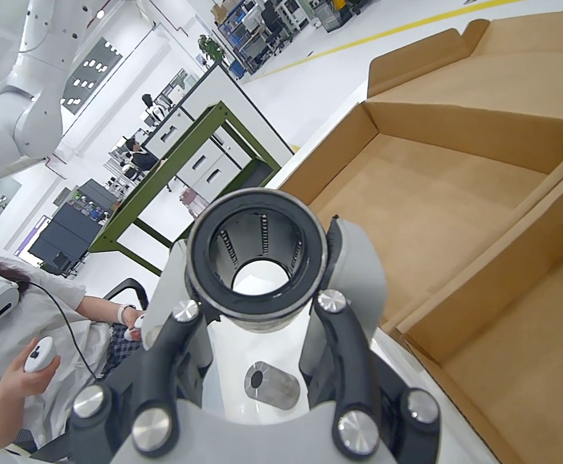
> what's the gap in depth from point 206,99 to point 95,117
By about 3.58 meters.
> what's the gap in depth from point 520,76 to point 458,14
By about 1.57 meters.
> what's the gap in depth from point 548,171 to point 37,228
By about 4.90 meters.
